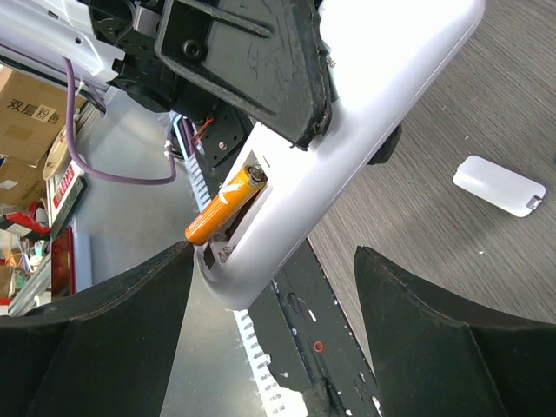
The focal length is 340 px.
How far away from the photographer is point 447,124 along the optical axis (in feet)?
0.946

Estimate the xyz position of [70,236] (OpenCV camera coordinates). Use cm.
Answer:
(-38.3, 5.2, 61.9)

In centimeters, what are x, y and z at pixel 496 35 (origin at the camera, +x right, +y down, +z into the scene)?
(17.9, -14.2, 27.7)

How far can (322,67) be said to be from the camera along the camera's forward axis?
0.293 feet

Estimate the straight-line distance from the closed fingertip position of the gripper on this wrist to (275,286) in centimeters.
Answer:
22.8

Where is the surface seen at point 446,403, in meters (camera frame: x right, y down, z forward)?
(0.036, 0.042, 0.072)

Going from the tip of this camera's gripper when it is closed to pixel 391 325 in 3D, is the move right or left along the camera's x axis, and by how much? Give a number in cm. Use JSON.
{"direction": "right", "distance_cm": 3.6}

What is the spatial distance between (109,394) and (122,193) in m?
0.580

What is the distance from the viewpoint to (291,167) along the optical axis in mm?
106

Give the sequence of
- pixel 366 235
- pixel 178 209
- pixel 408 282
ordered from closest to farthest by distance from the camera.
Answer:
pixel 408 282 < pixel 366 235 < pixel 178 209

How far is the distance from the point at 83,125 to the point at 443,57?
0.846 m

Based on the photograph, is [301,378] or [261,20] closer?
[261,20]

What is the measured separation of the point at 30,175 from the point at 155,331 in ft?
10.959

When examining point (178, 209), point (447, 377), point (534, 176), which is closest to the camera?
point (447, 377)

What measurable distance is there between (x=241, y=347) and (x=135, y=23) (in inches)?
13.37

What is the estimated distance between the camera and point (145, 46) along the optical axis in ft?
0.820

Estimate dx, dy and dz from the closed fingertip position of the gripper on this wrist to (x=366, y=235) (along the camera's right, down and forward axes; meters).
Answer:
(0.084, 0.008, 0.167)

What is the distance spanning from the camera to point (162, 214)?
517 mm

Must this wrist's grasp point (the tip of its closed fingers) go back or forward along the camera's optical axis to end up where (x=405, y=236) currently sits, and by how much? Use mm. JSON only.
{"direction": "forward", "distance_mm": 145}

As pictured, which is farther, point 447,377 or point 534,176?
point 534,176

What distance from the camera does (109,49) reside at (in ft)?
1.102

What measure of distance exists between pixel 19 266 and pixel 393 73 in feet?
10.058

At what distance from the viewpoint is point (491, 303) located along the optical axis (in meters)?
0.248

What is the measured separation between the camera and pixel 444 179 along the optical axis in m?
0.283

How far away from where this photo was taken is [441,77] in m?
0.299

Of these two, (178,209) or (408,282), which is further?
(178,209)

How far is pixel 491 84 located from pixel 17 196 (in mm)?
3557
